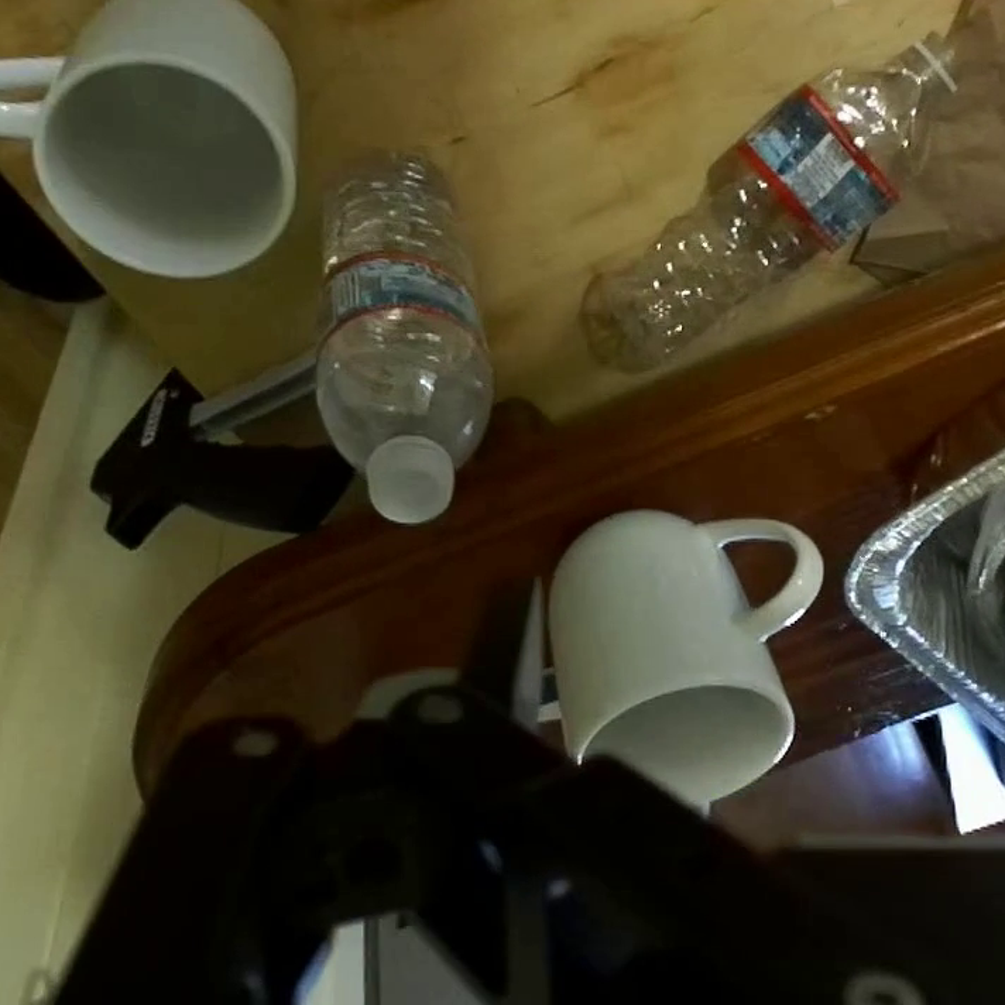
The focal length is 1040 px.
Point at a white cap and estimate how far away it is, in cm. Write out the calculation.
Pixel: (412, 463)
Endpoints: (409, 436), (409, 524)
Apparent span = 524 - 436 = 88 px
True span ≈ 2.9 cm
Depth = focal length * true span / apparent span = 1040 * 2.9 / 88 = 34.3 cm
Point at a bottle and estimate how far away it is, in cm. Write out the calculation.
Pixel: (801, 181)
Endpoints: (590, 347), (946, 68)
Apparent span = sqrt((946 - 590)^2 + (347 - 68)^2) = 452 px
True span ≈ 21.5 cm
Depth = focal length * true span / apparent span = 1040 * 21.5 / 452 = 49.5 cm
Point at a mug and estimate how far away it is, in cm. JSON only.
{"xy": [161, 120], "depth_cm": 41.5}
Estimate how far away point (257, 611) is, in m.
0.438
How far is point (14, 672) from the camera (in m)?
0.727
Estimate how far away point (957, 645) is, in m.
0.446
